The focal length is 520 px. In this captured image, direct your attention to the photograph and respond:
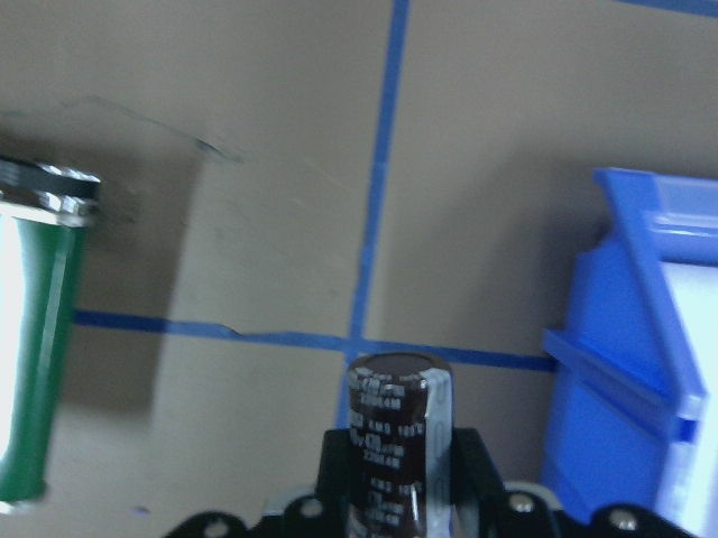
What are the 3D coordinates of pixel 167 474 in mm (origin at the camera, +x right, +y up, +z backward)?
(-129, -137, -337)

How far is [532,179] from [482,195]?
0.03 metres

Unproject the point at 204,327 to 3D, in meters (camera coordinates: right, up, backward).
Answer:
(-0.101, -0.039, -0.325)

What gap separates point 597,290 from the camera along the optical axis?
331 mm

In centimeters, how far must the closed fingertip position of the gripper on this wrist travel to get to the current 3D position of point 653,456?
17.6

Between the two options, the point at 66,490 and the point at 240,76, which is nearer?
the point at 240,76

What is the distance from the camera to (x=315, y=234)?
32.5 centimetres

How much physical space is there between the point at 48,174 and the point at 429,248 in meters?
0.21

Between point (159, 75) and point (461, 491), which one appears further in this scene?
point (159, 75)

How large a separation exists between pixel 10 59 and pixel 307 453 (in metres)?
0.30

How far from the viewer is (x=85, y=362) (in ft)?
1.05

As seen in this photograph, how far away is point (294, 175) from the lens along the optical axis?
31.8 cm

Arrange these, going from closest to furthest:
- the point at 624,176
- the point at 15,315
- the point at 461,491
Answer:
the point at 461,491 < the point at 15,315 < the point at 624,176

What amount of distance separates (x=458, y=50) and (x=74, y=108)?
0.23 metres

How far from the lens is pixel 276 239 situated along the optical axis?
32.3 cm

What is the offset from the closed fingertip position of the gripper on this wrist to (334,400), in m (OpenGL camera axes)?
(-0.031, -0.029, -0.181)

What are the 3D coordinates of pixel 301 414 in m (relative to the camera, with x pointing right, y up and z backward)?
(-0.042, -0.098, -0.341)

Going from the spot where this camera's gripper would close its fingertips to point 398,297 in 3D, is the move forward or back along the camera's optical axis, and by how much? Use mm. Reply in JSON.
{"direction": "forward", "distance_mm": 175}

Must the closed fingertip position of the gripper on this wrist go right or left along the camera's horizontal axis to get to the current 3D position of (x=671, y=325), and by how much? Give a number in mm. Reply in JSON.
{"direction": "right", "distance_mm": 144}

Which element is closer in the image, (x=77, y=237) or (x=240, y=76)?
(x=77, y=237)

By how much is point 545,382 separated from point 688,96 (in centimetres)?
20.6

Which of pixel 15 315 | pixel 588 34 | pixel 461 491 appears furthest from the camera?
pixel 588 34

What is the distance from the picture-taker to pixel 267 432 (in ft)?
1.12

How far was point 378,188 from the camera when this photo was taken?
324mm

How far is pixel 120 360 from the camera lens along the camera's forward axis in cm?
32.1

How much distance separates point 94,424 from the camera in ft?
1.07

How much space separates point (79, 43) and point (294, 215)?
158mm
